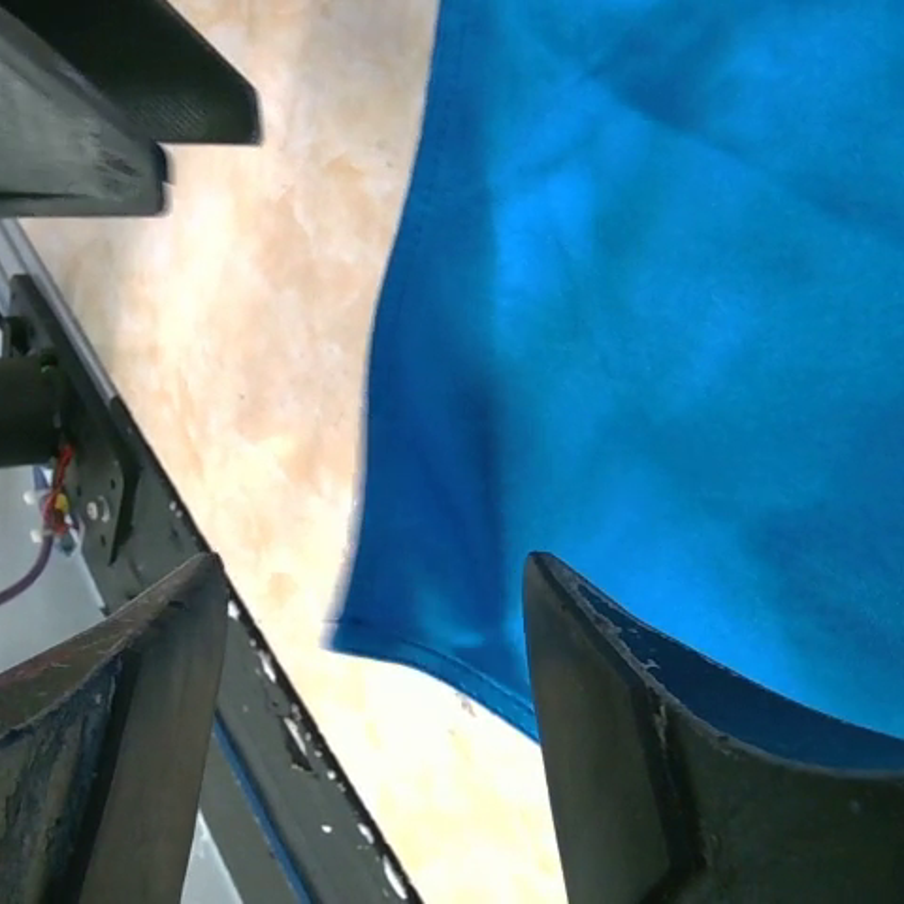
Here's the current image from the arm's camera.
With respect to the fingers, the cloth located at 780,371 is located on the right.
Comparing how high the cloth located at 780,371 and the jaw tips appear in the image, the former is higher.
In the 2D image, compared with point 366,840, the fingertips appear higher.
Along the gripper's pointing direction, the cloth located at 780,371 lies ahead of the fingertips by 2.8 centimeters.
